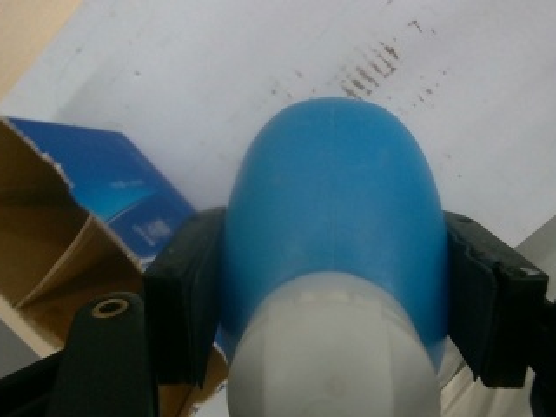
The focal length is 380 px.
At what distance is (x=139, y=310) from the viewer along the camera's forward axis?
6.9 cm

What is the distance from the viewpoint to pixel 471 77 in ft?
1.21

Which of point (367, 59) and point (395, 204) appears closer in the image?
point (395, 204)

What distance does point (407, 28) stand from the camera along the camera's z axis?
370 millimetres

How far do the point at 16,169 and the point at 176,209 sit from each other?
13.9 centimetres

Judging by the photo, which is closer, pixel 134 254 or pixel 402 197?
pixel 402 197

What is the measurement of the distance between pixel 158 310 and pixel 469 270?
0.06 metres

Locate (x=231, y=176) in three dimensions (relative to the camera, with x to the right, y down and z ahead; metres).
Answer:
(-0.050, -0.035, 0.414)

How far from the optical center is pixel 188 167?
0.42m

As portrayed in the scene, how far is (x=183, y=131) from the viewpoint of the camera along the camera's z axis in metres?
0.41

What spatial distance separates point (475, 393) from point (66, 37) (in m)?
0.68

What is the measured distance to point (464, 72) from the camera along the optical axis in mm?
369

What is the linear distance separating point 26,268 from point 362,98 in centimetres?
34.4

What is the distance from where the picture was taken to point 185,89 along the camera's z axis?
1.332ft

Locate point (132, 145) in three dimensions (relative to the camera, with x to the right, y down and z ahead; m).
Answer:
(-0.158, -0.069, 0.416)

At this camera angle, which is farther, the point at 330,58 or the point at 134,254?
the point at 330,58

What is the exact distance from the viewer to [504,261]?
0.240ft

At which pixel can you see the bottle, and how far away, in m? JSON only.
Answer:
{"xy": [329, 200], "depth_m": 0.079}
